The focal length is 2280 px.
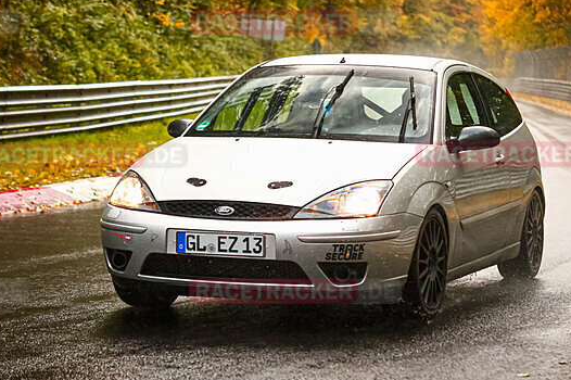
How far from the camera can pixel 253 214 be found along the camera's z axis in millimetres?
13330

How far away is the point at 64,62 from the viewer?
48.4m

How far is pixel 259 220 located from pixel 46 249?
7.66m

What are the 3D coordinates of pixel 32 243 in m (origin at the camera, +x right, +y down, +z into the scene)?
(-2.36, 0.50, 21.26)

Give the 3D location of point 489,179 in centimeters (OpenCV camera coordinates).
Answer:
(150, -8, 1679)

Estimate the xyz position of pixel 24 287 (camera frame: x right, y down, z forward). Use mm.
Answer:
(-1914, 712, 16732)

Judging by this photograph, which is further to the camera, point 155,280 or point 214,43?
point 214,43

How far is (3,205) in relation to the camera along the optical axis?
26612 millimetres

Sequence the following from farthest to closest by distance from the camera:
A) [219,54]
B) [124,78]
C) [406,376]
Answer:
1. [219,54]
2. [124,78]
3. [406,376]

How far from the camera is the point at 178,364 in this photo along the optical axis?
12155mm

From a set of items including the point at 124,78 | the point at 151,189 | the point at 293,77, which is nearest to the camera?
the point at 151,189

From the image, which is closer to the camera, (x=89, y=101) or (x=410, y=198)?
(x=410, y=198)

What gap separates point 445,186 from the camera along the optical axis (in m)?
15.1

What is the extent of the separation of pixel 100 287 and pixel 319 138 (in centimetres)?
256

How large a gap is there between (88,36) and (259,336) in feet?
135

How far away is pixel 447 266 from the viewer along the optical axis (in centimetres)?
1523

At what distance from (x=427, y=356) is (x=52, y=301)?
3.75 m

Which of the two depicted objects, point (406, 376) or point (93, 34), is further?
point (93, 34)

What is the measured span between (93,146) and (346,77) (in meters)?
23.7

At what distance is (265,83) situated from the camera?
16.7 meters

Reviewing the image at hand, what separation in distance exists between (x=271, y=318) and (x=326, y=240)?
5.17 ft

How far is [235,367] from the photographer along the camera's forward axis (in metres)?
12.0

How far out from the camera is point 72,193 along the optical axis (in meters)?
30.0
